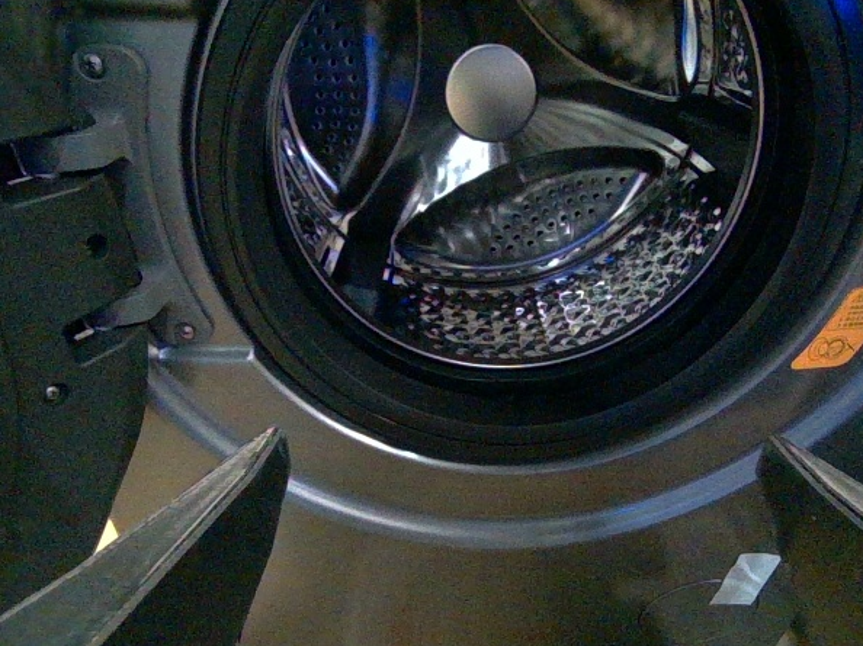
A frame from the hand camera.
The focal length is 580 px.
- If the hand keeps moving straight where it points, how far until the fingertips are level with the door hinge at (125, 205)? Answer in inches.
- 8.7 in.
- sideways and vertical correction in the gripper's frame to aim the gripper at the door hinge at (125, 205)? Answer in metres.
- Left by 0.189 m; down by 0.022 m.
